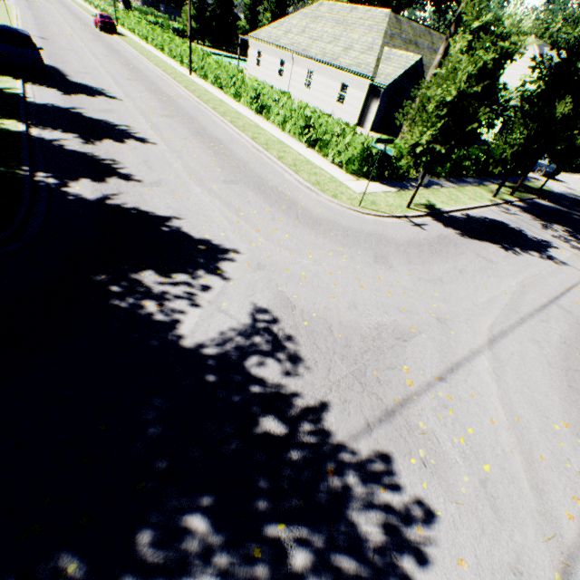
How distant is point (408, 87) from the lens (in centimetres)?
2320

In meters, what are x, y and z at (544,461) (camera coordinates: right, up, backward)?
(4.33, -2.93, -4.94)

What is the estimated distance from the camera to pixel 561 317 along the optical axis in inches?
339

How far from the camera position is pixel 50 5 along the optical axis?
45.2 meters

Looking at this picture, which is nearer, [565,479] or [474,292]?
[565,479]

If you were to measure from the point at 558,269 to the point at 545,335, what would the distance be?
5.39 m

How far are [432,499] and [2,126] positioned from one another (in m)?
15.7

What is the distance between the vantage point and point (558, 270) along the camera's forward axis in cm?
1112

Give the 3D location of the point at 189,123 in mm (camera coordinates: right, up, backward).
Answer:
(-5196, 8628, -15047)

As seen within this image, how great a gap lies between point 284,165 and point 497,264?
370 inches

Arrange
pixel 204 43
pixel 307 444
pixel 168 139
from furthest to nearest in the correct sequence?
pixel 204 43, pixel 168 139, pixel 307 444

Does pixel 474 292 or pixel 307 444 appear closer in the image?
pixel 307 444

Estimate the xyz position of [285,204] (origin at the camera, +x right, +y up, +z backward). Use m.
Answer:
(-0.14, 3.04, -10.29)

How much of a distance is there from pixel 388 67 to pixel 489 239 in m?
18.0

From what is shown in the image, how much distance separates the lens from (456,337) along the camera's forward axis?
22.6 ft

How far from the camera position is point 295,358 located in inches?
214

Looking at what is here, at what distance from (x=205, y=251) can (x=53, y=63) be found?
21.5 meters

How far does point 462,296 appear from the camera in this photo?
826cm

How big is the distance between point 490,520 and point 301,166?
13216 millimetres

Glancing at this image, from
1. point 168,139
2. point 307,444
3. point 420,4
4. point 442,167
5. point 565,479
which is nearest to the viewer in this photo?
point 307,444

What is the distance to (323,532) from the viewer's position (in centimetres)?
358

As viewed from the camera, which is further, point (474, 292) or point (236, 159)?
point (236, 159)

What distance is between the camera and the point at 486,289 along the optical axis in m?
8.85
